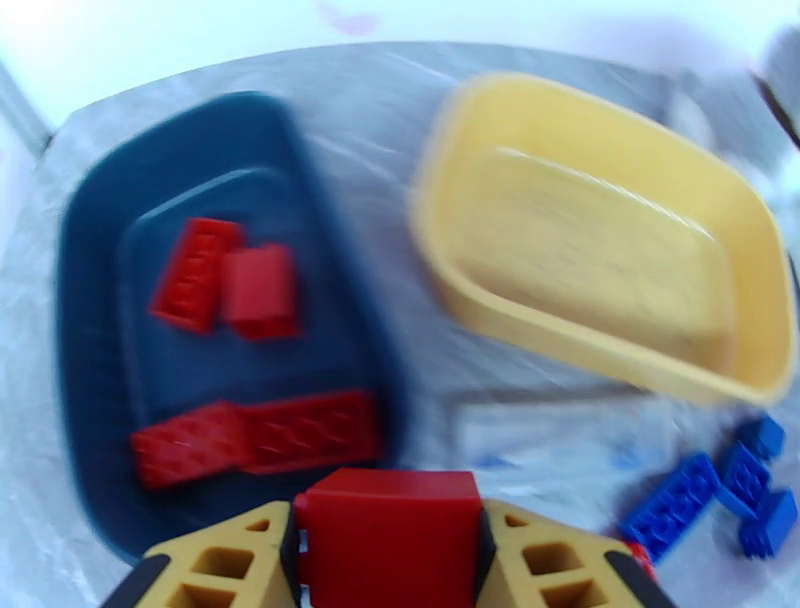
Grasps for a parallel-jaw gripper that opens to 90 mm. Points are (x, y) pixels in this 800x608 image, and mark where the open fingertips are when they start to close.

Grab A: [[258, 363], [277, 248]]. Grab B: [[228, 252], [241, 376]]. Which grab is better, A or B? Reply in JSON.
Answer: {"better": "A", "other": "blocked"}

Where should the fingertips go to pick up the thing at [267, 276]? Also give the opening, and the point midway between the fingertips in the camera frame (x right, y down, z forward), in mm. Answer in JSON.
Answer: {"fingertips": [[263, 243], [276, 369]], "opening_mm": 78, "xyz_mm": [-66, -7, 226]}

